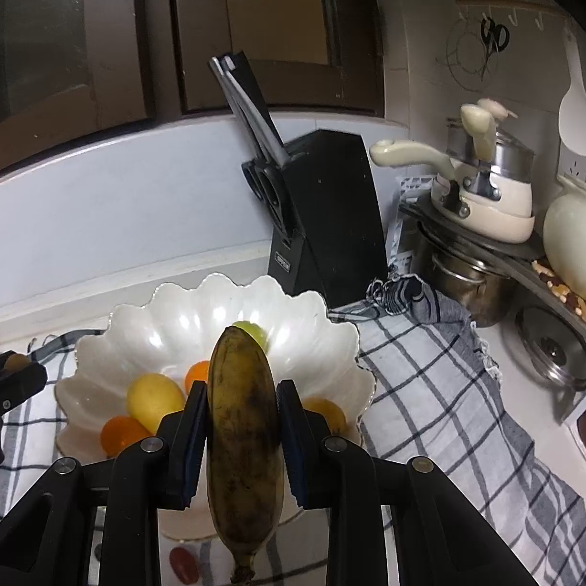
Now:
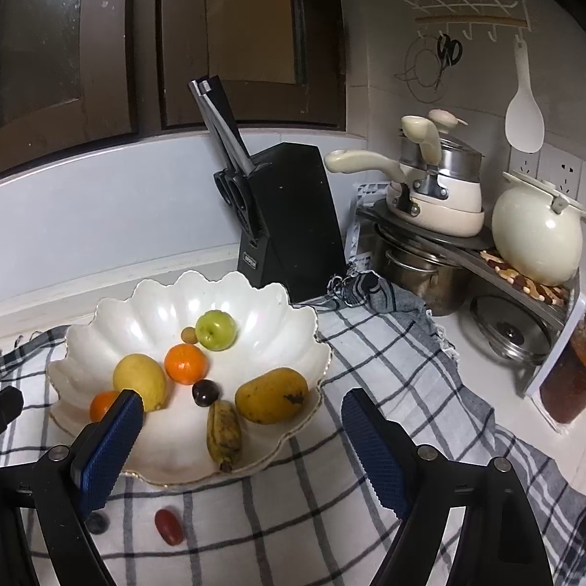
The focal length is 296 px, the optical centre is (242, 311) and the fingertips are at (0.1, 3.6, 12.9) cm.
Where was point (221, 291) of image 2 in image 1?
[250, 298]
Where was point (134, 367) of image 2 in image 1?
[149, 392]
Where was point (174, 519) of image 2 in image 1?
[189, 557]
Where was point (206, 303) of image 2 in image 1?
[233, 311]
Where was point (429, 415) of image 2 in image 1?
[469, 447]
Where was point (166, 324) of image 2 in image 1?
[189, 334]
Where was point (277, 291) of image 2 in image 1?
[314, 300]
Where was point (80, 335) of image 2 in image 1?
[93, 347]
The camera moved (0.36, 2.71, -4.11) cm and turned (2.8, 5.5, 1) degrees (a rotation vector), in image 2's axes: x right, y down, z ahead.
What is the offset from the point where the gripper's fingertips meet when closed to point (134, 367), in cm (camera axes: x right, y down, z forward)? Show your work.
Match in image 1: (149, 392)
Lens distortion: small
Corrected for the turn = (149, 392) rotated by (-2.8, -5.5, -1) degrees = (117, 413)
Shift in y = 413 − 367 = 46 px
Pixels from centre = 413 − 311 = 102 px
Depth = (focal length × move down − pixels from centre × move ahead) / shift = (296 × 2.71 − 102 × (-4.11)) / 46 = (802.16 − (-419.22)) / 46 = 1221.38 / 46 = 26.6 cm
Right of the camera ≈ -10.3 cm
Down from the camera ≈ 5.4 cm
From the fingertips = (right, down, depth) − fingertips = (-10.3, 5.4, 26.6) − (0.1, 3.6, 12.9) = (-10.4, 1.8, 13.7) cm
If I closed now, would that point be between the fingertips? no
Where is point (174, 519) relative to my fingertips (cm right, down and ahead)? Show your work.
Match in image 1: (189, 557)
Lens distortion: too large to triangulate
Depth ≈ 18.7 cm
Right of the camera ≈ -5.4 cm
Down from the camera ≈ 16.5 cm
From the fingertips = (right, down, depth) − fingertips = (-5.4, 16.5, 18.7) − (0.1, 3.6, 12.9) = (-5.5, 12.9, 5.8) cm
If I closed now, would that point be between the fingertips? no
